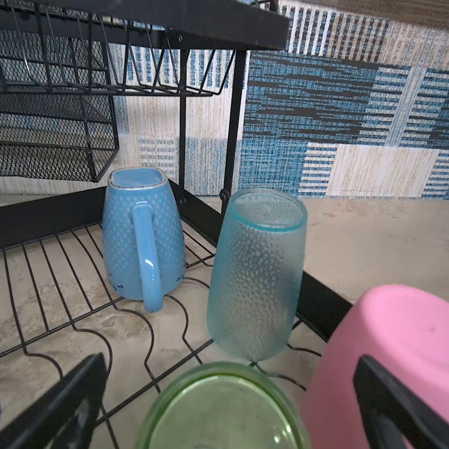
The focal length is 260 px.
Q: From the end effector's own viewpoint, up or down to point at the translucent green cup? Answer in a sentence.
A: In this camera frame, the fingers aim at the translucent green cup once they move down.
